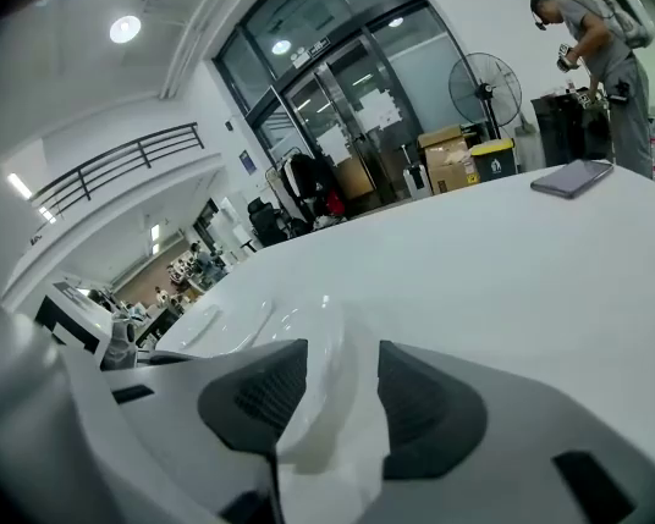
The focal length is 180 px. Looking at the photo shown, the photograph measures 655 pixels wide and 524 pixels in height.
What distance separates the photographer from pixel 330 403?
142mm

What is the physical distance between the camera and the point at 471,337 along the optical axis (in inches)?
4.63

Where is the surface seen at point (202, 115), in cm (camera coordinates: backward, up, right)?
(-295.8, 314.0, -282.5)

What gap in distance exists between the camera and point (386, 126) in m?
2.101

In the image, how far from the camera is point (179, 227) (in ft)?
17.005

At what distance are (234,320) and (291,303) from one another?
160 mm

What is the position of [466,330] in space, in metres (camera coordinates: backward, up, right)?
(-0.125, -0.059, 0.113)

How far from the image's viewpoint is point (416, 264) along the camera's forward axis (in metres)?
0.221

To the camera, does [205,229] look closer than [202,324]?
No

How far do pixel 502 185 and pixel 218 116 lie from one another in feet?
15.002

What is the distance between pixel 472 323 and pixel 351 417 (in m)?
0.126

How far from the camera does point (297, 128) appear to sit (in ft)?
8.643

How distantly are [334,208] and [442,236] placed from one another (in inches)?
106.81

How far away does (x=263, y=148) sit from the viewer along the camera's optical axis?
317.5 centimetres

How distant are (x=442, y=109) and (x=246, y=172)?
11.735ft

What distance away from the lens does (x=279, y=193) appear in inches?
133.59

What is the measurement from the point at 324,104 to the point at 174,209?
179.02 inches

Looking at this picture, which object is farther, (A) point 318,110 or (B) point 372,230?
(A) point 318,110

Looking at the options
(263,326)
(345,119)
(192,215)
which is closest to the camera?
(263,326)

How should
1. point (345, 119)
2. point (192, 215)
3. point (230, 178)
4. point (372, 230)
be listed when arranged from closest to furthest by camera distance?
1. point (372, 230)
2. point (345, 119)
3. point (230, 178)
4. point (192, 215)

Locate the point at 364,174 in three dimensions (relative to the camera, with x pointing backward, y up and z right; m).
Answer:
(-2.699, 1.399, 0.578)

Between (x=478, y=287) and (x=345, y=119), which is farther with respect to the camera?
(x=345, y=119)

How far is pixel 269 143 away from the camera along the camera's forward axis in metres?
3.160
